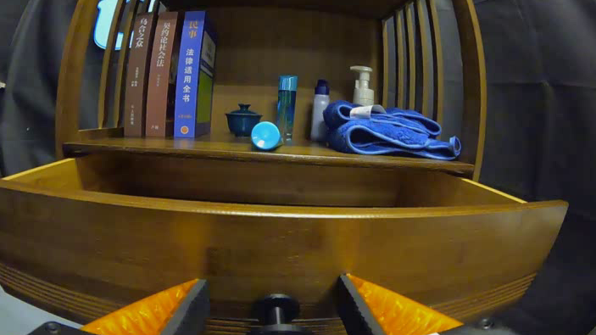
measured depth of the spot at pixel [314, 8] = 22.6 inches.
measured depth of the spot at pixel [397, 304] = 4.2 inches.
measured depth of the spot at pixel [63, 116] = 9.9 inches.
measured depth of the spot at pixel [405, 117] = 14.7 inches.
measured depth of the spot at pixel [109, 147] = 10.5 inches.
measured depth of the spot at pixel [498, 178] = 30.4 inches.
